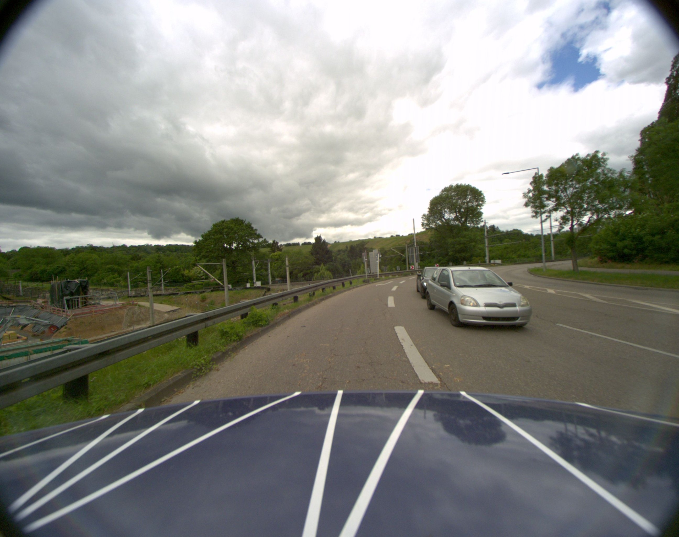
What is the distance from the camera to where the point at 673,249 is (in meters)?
19.1

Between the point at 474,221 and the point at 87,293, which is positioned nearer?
the point at 87,293

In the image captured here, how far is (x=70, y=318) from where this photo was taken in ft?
108

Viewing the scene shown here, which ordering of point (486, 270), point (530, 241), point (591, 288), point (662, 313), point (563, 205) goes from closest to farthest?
1. point (662, 313)
2. point (591, 288)
3. point (563, 205)
4. point (486, 270)
5. point (530, 241)

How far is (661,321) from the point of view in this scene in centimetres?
650

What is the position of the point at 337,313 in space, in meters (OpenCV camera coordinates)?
(-0.13, 1.58, 8.91)

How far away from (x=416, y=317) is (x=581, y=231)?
2288 centimetres

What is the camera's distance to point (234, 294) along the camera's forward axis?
159ft

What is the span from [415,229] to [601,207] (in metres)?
33.1

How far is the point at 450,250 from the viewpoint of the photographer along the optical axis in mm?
70088

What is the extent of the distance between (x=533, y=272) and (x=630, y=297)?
17682 mm

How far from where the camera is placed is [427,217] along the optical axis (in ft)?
252

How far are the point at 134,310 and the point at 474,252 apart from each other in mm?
78673

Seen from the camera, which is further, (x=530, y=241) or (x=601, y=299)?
(x=530, y=241)

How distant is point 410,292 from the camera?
1494 centimetres

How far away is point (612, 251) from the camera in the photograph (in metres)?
24.1

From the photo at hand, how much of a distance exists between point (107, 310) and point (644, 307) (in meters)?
56.4

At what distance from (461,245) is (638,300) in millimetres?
62985

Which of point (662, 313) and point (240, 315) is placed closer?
point (240, 315)

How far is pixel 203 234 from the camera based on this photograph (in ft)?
216

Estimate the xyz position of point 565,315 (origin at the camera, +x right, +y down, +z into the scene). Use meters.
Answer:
(7.25, 1.41, 7.68)

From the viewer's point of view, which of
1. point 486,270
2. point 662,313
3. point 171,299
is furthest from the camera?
point 171,299

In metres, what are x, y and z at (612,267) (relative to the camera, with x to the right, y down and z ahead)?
(26.66, -0.34, 23.37)
